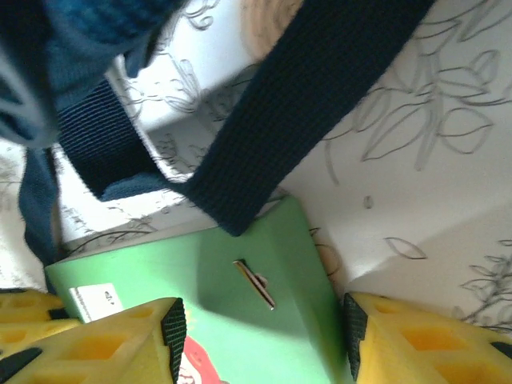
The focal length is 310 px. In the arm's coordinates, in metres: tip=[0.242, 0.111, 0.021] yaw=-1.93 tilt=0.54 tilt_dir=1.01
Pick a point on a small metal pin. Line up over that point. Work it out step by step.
Small metal pin: pixel (254, 284)
Where the gripper would land: (262, 310)
Gap right in the picture ≈ 0.001 m
Gap up in the picture ≈ 0.013 m
Picture right, in the arm's axes = (cos(yaw), sin(yaw)) = (cos(-1.93), sin(-1.93)) = (-0.352, -0.936)
Picture up, in the arm's axes = (-sin(yaw), cos(yaw)) = (0.936, -0.352)
Move = gap right × picture right + gap up × picture up = 0.001 × (-0.352, -0.936) + 0.013 × (0.936, -0.352) = (0.012, -0.006) m
Target = tip + move = (0.242, 0.111) + (0.012, -0.006) = (0.254, 0.105) m
Length of the move = √(0.012² + (-0.006)²) = 0.013 m
Already lined up (within 0.02 m)? 0.013 < 0.02, so yes
